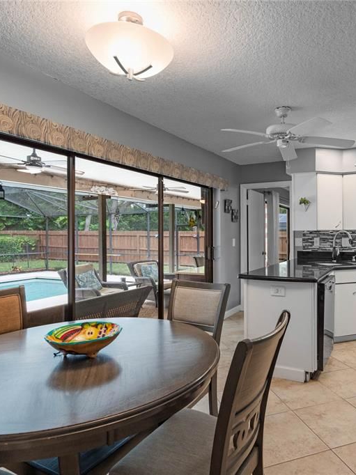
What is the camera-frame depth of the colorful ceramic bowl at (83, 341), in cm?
146.8
